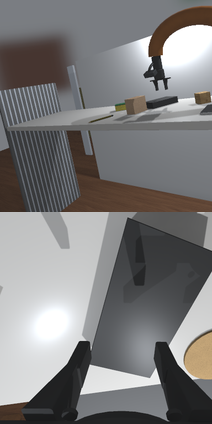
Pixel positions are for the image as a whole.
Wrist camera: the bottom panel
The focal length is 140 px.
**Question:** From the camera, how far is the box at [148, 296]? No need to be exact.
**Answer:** ~14 centimeters

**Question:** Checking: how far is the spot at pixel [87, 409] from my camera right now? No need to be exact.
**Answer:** ~61 centimeters

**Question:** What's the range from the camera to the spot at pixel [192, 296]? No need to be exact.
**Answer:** ~13 centimeters

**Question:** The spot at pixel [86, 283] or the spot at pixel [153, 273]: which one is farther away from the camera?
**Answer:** the spot at pixel [86, 283]

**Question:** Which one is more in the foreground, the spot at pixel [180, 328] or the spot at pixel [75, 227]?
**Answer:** the spot at pixel [75, 227]

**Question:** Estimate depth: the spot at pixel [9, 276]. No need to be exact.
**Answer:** ~18 centimeters

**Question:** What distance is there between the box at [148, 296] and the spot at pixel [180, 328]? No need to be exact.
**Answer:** ~9 centimeters

